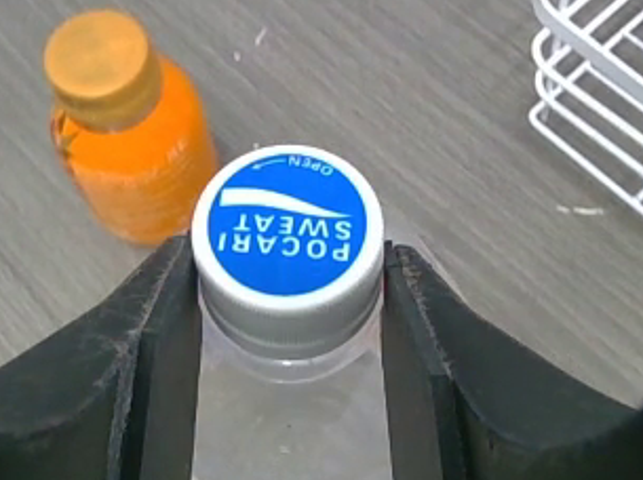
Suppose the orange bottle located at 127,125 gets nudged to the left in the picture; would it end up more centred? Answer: no
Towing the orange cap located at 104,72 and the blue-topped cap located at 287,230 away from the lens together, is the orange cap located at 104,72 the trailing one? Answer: no
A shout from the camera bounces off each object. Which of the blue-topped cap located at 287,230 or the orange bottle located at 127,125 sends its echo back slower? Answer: the orange bottle
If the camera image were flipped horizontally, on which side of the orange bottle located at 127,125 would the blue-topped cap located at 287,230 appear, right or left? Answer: left
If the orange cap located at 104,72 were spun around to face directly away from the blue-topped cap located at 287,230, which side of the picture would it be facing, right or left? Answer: left
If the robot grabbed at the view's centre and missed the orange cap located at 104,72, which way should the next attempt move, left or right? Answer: left
